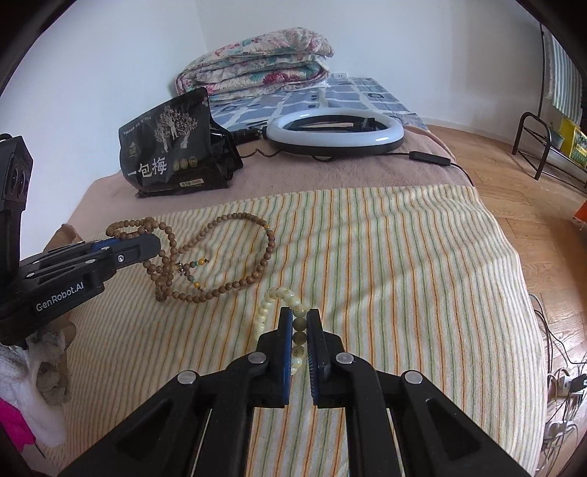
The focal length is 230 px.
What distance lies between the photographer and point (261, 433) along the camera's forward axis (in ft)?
0.38

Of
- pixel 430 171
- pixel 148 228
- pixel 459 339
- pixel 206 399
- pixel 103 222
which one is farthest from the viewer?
pixel 103 222

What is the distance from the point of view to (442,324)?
140 mm

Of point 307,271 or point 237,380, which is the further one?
point 307,271

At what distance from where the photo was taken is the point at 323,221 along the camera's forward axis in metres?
0.22

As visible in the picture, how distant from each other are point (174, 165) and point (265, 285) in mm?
252

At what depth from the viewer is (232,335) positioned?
6.48 inches

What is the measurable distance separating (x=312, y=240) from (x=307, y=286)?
0.05 meters

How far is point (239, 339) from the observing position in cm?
16.2

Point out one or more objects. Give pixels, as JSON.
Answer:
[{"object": "cream bead bracelet", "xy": [277, 294]}]

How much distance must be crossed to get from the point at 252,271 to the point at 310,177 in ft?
0.52

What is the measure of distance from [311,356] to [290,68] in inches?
42.59

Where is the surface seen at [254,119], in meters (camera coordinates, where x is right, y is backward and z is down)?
(-0.121, -0.580, -0.403)

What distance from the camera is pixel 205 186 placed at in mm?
308

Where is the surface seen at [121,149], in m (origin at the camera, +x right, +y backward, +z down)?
(-0.329, -0.298, -0.200)

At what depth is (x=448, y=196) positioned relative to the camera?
22.3 cm

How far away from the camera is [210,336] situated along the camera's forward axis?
0.17m

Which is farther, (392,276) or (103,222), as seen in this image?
(103,222)
